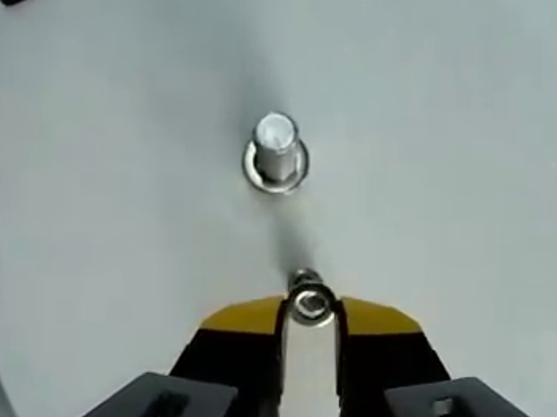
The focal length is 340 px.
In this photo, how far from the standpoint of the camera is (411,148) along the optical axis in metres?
0.194

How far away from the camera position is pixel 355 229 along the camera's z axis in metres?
0.188

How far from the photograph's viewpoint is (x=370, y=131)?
0.195 m

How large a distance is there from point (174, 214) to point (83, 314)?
0.093 m

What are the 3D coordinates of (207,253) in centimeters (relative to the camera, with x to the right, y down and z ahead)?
(-4.0, 2.6, 18.7)

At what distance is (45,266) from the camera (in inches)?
7.34

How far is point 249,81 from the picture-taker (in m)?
0.199

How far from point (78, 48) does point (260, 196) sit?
18.0cm

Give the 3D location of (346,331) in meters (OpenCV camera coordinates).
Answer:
(0.018, 0.035, 0.090)

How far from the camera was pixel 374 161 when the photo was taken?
19.3cm

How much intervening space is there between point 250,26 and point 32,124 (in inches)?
6.98

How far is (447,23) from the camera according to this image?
0.671ft

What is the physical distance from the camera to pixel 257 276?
18.6cm

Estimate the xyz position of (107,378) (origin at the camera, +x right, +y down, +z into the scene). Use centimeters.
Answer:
(-10.9, 11.3, 17.9)

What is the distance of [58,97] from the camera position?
0.653 ft

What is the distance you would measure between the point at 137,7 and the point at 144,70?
61mm

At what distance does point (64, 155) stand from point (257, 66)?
0.144 m

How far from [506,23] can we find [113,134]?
31.8 centimetres

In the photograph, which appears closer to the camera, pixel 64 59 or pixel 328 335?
pixel 328 335
